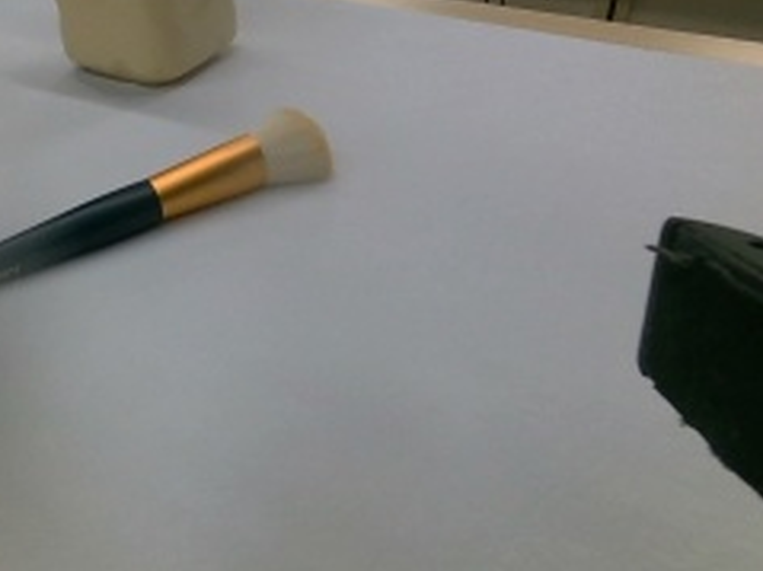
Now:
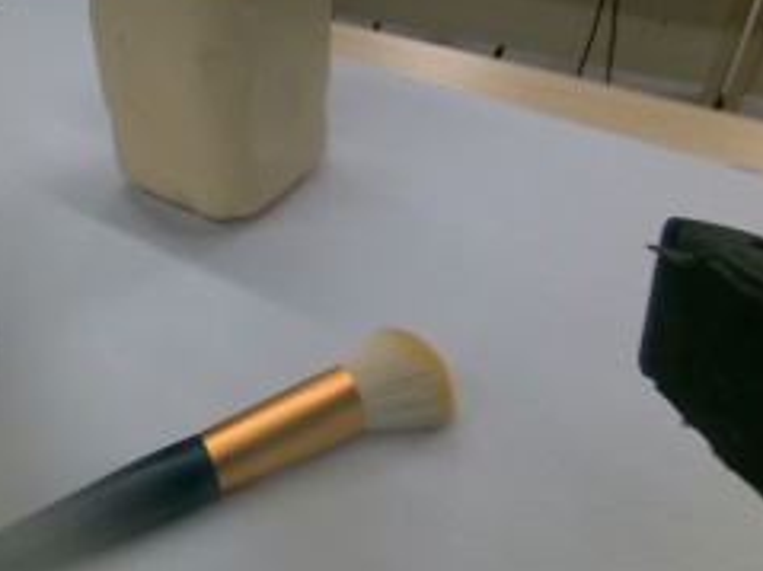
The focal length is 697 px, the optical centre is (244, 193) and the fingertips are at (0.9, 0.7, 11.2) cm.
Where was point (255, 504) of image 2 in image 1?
[189, 230]
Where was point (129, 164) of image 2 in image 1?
[75, 45]
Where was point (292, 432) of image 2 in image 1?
[213, 176]
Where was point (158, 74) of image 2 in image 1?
out of view
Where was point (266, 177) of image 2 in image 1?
[188, 46]
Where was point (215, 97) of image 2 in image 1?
out of view
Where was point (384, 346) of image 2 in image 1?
[279, 119]
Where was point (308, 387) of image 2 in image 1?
[225, 147]
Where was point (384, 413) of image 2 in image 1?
[280, 164]
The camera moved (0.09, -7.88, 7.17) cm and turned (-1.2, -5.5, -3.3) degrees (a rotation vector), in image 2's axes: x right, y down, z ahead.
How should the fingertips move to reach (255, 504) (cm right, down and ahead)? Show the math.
Match in image 1: (189, 230)
Lens distortion: small
Without the rotation = (189, 230) rotated by (1.2, 5.5, 3.3) degrees = (254, 214)
Parallax in y = 214 − 504 = -290 px
Pixels from centre = 214 − 193 = 21 px
Depth = (focal length × move down − pixels from centre × move ahead) / parallax = (697 × (-7.88) − 21 × 7.17) / (-290) = (-5492.36 − 150.57) / (-290) = -5642.93 / (-290) = 19.5 cm
Right of the camera = (x − centre x) × depth / focal length = (255 − 244) × 19.5 / 697 = 0.3 cm
Down from the camera = (y − centre y) × depth / focal length = (504 − 193) × 19.5 / 697 = 8.7 cm
From the fingertips = (right, down, depth) − fingertips = (0.3, 8.7, 19.5) − (0.9, 0.7, 11.2) = (-0.6, 8.0, 8.3) cm
Would the fingertips close on that exact spot? no
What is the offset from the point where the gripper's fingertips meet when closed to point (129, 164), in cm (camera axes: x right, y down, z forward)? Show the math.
Match in image 1: (75, 45)
Lens distortion: small
Without the rotation = (75, 45) rotated by (1.2, 5.5, 3.3) degrees = (153, 25)
Parallax in y = 25 − 164 = -139 px
Pixels from centre = 25 − 193 = -168 px
Depth = (focal length × move down − pixels from centre × move ahead) / parallax = (697 × (-7.88) − (-168) × 7.17) / (-139) = (-5492.36 − (-1204.56)) / (-139) = -4287.8 / (-139) = 30.8 cm
Right of the camera = (x − centre x) × depth / focal length = (129 − 244) × 30.8 / 697 = -5.1 cm
Down from the camera = (y − centre y) × depth / focal length = (164 − 193) × 30.8 / 697 = -1.3 cm
From the fingertips = (right, down, depth) − fingertips = (-5.1, -1.3, 30.8) − (0.9, 0.7, 11.2) = (-6.0, -2.0, 19.6) cm
Would the fingertips close on that exact spot? no
